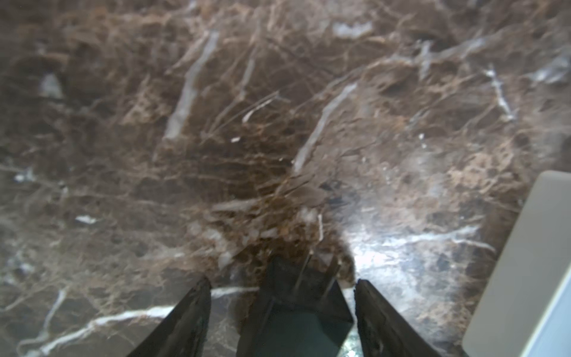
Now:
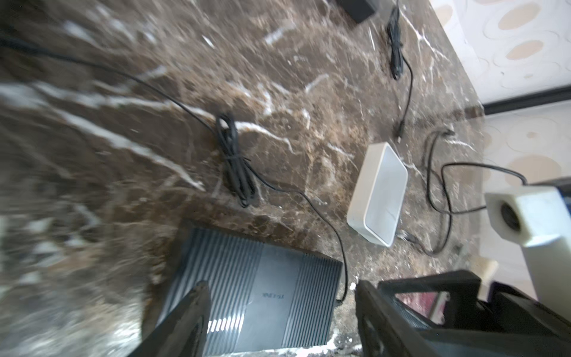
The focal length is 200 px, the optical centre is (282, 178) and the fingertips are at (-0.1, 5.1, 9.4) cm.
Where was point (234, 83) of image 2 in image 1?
[153, 251]
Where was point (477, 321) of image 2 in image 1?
out of view
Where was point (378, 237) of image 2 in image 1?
out of view
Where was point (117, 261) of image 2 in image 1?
out of view
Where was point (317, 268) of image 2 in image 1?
out of view
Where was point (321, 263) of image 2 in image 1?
out of view
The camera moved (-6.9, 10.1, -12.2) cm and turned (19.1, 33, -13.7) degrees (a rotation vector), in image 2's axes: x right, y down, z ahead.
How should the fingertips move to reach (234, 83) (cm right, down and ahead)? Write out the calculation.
Match in image 1: (153, 251)
Lens distortion: small
Without the rotation = (153, 251) rotated by (-19.1, -33, 13.7) degrees = (-398, 402)
Shift in x = -398 - 234 = -632 px
Pixels from centre = -398 - 282 = -680 px
Depth = (focal length * move right - pixels from centre * move ahead) / shift = (200 * (-6.9) - (-680) * (-12.2)) / (-632) = (-1380 - 8296) / (-632) = -9676 / (-632) = 15.3 cm
Right of the camera: about -3.7 cm
Down from the camera: about -6.8 cm
Offset = (right, down, depth) - fingertips = (-3.7, -6.8, 15.3) - (-0.1, 5.1, 9.4) = (-3.6, -11.9, 5.9) cm
Would closing now pinch that exact spot? no
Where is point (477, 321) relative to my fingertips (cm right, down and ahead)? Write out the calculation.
Match in image 1: out of view, so can't triangulate
Depth by eye: about 16.2 cm
Right of the camera: about 15.9 cm
Down from the camera: about 10.9 cm
Offset = (right, down, depth) - fingertips = (15.9, 10.9, 16.2) - (-0.1, 5.1, 9.4) = (16.0, 5.8, 6.8) cm
Would closing now pinch that exact spot? no
